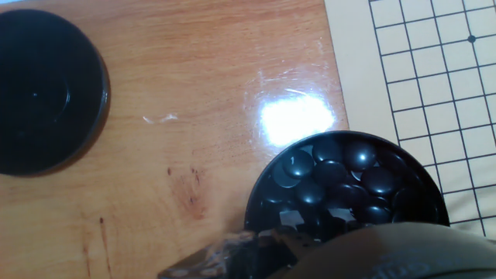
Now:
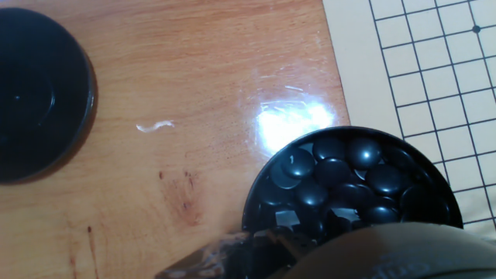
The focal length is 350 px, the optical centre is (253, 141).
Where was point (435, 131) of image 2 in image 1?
[429, 135]
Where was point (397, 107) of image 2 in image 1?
[393, 112]
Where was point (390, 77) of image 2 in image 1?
[387, 83]
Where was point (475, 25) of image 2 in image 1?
[471, 35]
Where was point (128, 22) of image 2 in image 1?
[140, 25]
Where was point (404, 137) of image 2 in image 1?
[399, 140]
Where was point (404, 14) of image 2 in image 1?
[404, 22]
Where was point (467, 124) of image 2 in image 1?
[459, 129]
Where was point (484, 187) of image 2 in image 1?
[473, 189]
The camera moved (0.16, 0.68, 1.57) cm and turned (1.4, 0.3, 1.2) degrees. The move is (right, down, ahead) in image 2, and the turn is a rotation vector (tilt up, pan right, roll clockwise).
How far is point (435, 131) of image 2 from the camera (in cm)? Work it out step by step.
In image 1: (429, 135)
Lens distortion: small
Without the rotation = (429, 135) rotated by (-1.4, -0.3, -1.2) degrees = (427, 140)
Shift in y = 140 - 131 = 9 px, too small to triangulate
Estimated depth ~ 25.7 cm
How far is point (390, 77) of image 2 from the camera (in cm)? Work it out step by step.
In image 1: (387, 83)
Lens distortion: small
Without the rotation = (387, 83) rotated by (-1.4, -0.3, -1.2) degrees = (383, 89)
Shift in y = 89 - 77 = 12 px
Pixels from centre = 89 - 141 = -52 px
Depth = (focal length * move down - pixels from centre * move ahead) / shift = (350 * 0.68 - (-52) * 1.57) / 12 = (238 - (-81.64)) / 12 = 319.64 / 12 = 26.6 cm
